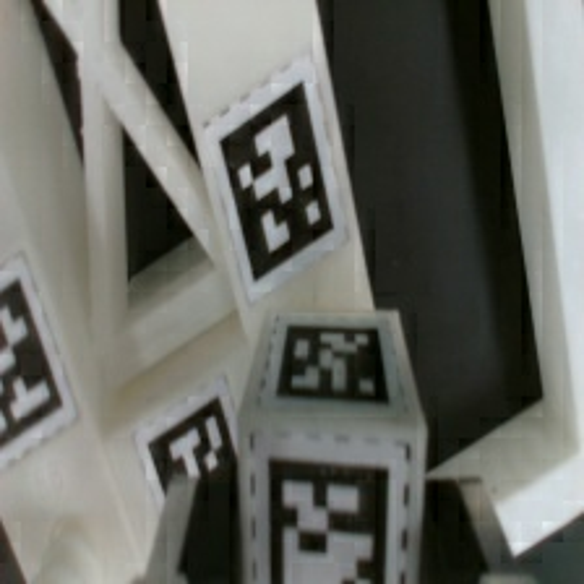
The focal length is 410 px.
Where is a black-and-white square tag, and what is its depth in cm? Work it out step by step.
Pixel: (277, 191)
Endpoints: (219, 193), (331, 168)
Size in the image = sqrt((331 - 219)^2 + (193 - 168)^2) = 115 px
Physical size: about 3.7 cm
Depth = focal length * physical size / size in the image = 410 * 3.7 / 115 = 13.2 cm
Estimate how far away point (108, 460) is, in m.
0.147
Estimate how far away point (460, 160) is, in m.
0.192
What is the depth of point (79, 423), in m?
0.145
